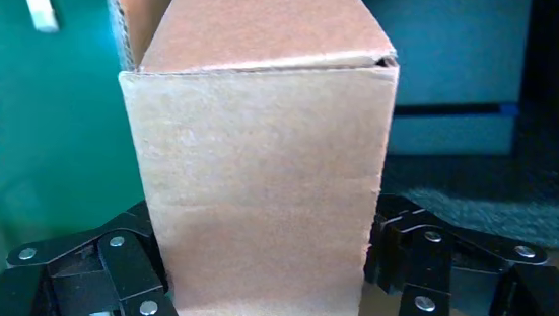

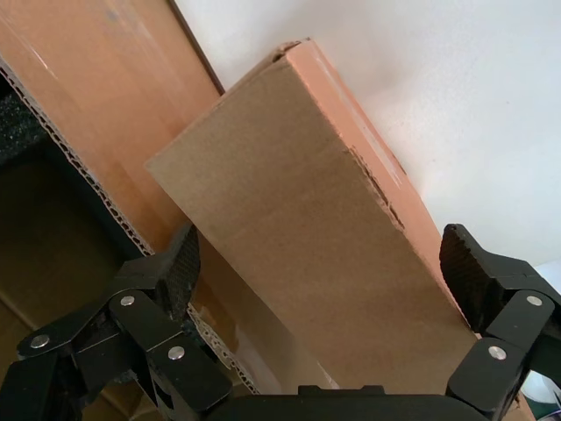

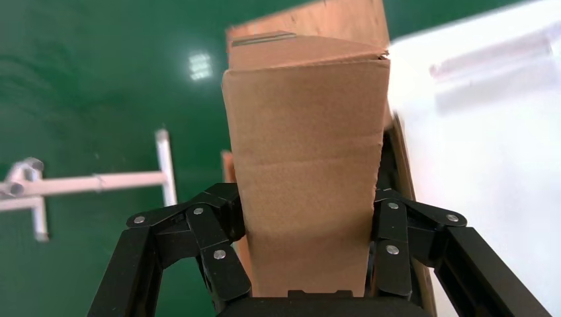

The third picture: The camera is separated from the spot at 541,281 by 20.9 inches.
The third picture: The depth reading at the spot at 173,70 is 26.7 inches.
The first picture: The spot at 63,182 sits 48.7 inches from the camera.
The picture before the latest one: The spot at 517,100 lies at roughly 12.6 inches from the camera.
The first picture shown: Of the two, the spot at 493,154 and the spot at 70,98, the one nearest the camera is the spot at 493,154.
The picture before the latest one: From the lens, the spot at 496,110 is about 12.8 inches away.
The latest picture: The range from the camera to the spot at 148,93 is 27.7 inches.
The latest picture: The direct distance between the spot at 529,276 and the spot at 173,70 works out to 33.5 inches.
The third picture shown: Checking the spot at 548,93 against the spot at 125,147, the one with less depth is the spot at 548,93.
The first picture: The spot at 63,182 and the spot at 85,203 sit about 3.4 inches from each other.
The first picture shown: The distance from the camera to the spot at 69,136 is 44.7 inches.
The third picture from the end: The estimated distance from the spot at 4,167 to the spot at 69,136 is 12.0 inches.
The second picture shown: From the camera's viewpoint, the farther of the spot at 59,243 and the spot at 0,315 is the spot at 59,243.
